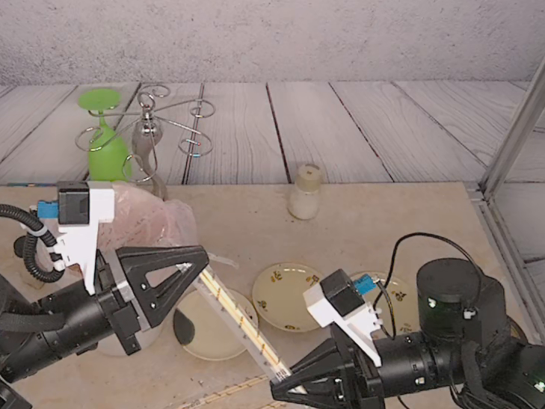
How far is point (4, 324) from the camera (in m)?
0.415
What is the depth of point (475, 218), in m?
1.185
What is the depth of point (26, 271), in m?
0.492
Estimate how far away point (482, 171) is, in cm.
124.6
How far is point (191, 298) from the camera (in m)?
1.027
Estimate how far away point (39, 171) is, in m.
1.246
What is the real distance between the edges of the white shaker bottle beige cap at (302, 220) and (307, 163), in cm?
13.1
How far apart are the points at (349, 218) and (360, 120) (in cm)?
20.3
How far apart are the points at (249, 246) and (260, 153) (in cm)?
20.8
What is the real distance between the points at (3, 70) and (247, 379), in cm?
71.6
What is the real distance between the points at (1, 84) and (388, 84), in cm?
74.2
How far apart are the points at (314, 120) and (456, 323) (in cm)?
73.7
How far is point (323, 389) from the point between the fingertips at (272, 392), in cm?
5.5
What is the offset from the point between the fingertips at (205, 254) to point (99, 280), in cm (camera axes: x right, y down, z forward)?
-8.8, 2.0, -4.8
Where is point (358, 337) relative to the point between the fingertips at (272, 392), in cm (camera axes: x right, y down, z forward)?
7.3, -6.5, -4.8
